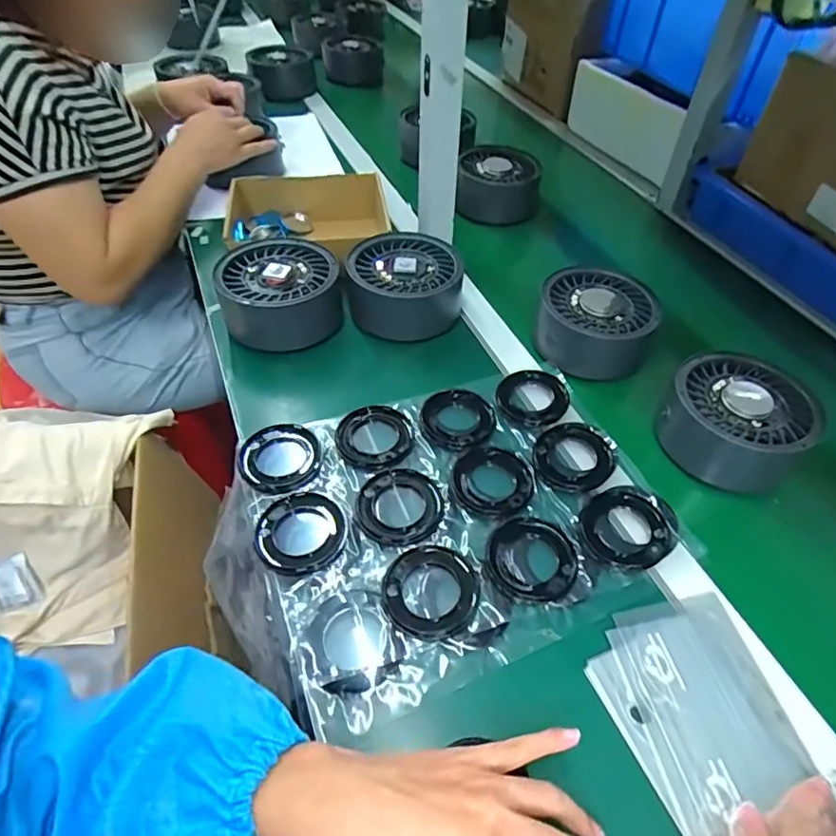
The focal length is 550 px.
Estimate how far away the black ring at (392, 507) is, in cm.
49.7
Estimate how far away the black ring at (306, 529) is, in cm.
47.0
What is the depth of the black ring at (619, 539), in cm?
49.2
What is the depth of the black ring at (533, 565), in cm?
46.9
